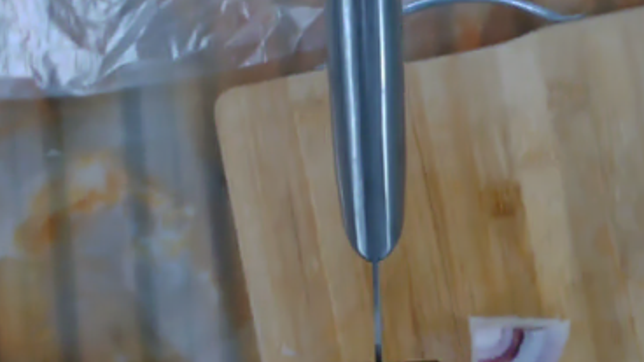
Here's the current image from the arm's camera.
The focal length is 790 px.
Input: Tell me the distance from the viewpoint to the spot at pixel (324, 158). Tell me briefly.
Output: Its depth is about 38.3 centimetres.
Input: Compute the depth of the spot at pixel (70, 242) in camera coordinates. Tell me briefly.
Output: It's 41.4 centimetres away.
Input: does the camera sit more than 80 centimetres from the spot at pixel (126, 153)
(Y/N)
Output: N
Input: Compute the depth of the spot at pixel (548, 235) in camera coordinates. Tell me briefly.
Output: The camera is 37.3 centimetres from the spot at pixel (548, 235).
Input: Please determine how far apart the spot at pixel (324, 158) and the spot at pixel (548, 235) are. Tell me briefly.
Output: 11.4 centimetres or so.
